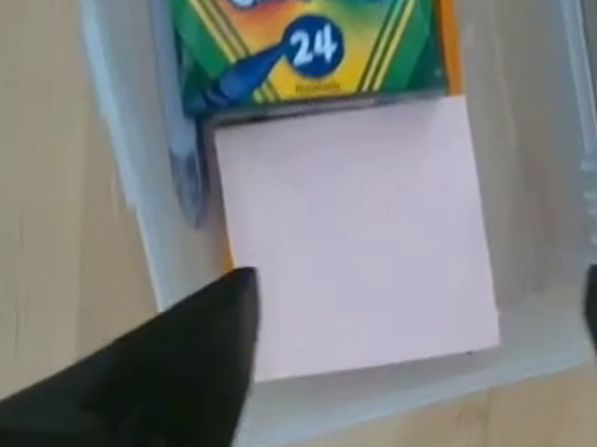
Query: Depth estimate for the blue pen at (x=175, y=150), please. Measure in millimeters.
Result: Approx. 181mm
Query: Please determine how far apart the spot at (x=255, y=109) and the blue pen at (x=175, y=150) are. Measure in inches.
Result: Approx. 1.4in
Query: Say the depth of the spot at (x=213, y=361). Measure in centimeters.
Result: Approx. 8.9cm
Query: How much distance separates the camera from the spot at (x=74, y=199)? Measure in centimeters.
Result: Approx. 19.2cm
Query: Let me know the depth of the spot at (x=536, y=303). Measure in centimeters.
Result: Approx. 20.4cm
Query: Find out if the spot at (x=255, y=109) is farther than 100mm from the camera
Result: Yes
